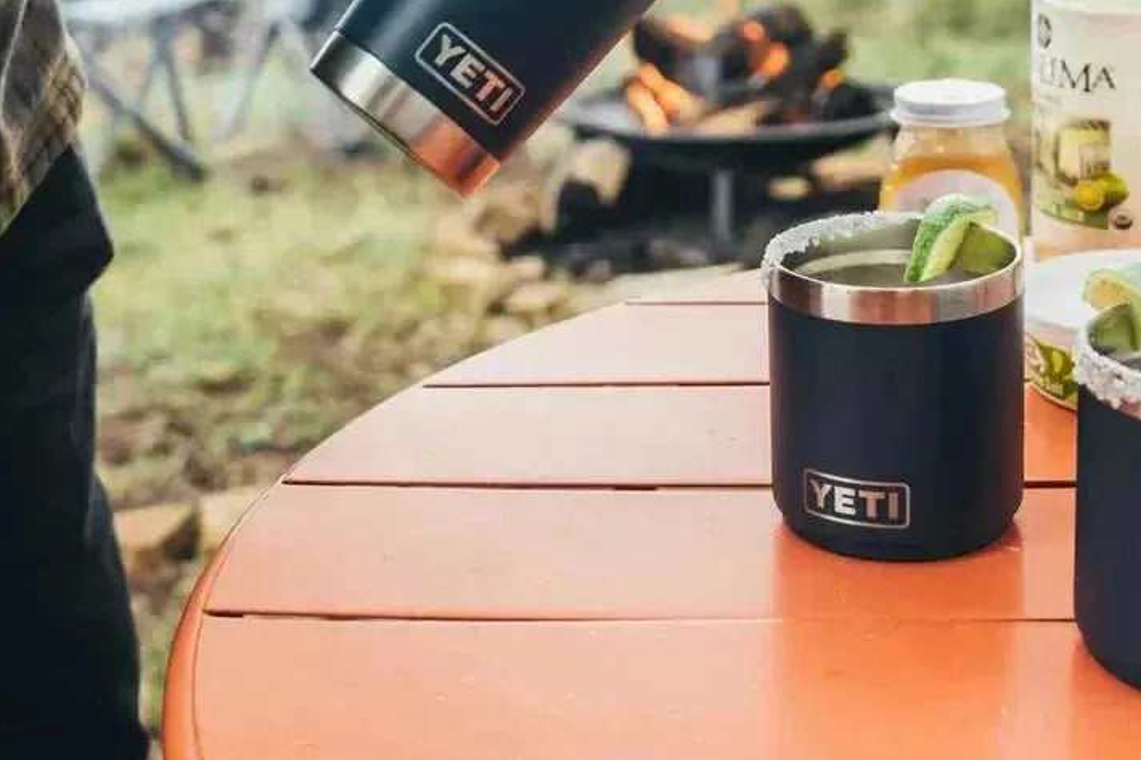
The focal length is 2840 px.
Query: dist the glass liquor bottle at <1133, 47> to the glass jar at <953, 148> (cm)? Format: JSON
Result: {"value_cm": 8.9}
Query: open gripper how much for the glass jar (cm)? Format: JSON
Result: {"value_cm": 6.7}
Query: Depth reading at the glass jar (cm)? Format: JSON
Result: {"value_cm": 117.4}
Query: Guess how far the glass liquor bottle at <1133, 47> is from the lens. (in cm) Format: JSON
Result: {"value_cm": 113.3}
